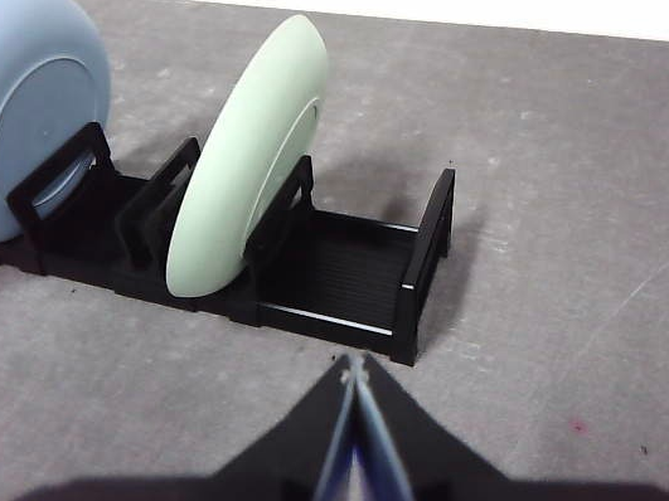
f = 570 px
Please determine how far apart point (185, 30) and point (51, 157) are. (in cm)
39.9

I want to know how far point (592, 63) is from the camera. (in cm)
63.6

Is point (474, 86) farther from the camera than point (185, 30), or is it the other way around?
point (185, 30)

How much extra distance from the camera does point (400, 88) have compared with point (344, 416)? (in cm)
53.1

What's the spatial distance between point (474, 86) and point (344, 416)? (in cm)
58.4

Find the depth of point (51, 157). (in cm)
45.1

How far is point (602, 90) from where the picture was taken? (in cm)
59.6

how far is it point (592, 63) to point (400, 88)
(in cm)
22.1

